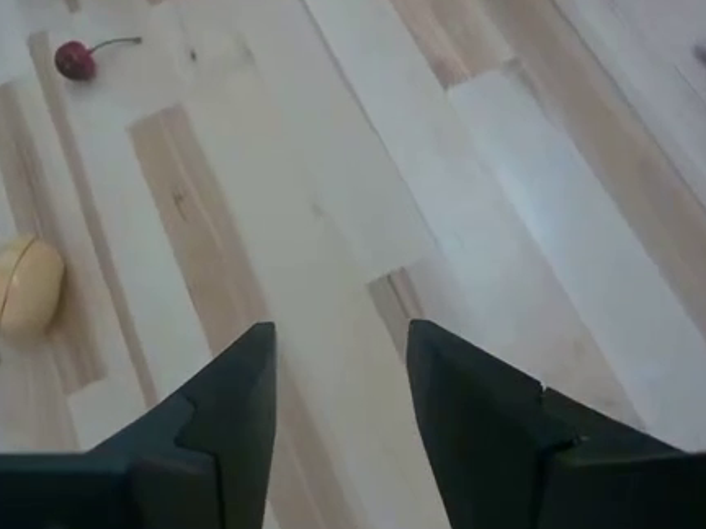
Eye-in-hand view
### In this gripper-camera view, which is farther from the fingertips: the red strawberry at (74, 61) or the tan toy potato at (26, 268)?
red strawberry

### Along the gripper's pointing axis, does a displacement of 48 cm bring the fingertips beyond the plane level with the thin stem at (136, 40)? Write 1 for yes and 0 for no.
1

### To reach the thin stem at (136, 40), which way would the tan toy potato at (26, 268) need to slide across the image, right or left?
right

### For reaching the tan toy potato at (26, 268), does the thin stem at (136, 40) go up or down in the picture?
down

